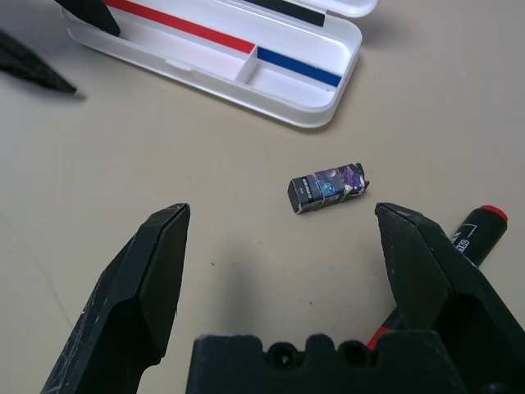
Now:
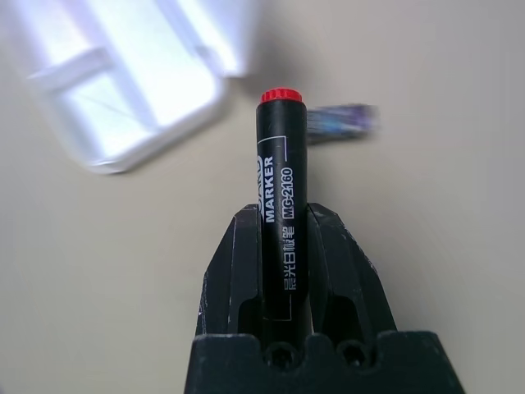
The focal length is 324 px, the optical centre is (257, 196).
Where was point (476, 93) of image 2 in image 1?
[459, 141]
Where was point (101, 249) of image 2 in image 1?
hidden
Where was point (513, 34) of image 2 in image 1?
[473, 90]
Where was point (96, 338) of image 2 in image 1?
out of view
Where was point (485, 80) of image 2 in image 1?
[463, 129]
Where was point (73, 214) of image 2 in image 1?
[65, 319]
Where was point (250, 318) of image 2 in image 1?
on the gripper
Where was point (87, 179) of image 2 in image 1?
[82, 276]
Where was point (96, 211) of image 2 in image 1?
hidden
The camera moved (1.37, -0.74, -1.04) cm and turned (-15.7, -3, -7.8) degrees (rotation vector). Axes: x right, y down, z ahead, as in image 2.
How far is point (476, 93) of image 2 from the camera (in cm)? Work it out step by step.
In image 1: (459, 141)
Lens distortion: small
Without the rotation = (459, 141) rotated by (15.7, 3, 7.8) degrees = (514, 73)
Disparity in x = 514 - 476 = 38 px
Pixels from centre = 514 - 257 = 257 px
Depth = (focal length * move right - pixels from centre * move ahead) / disparity = (324 * 1.37 - 257 * (-1.04)) / 38 = (443.88 - (-267.28)) / 38 = 711.16 / 38 = 18.7 cm
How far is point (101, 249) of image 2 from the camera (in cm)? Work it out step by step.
In image 1: hidden, so can't triangulate
Depth ~ 17.3 cm
